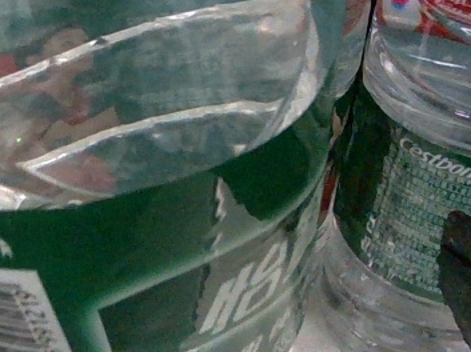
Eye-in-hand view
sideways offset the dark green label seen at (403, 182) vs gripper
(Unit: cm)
5.0 centimetres right.
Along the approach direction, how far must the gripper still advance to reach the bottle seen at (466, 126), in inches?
0.9 inches.
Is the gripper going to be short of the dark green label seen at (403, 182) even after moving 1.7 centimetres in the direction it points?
Yes.
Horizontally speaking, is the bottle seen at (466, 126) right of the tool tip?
Yes.
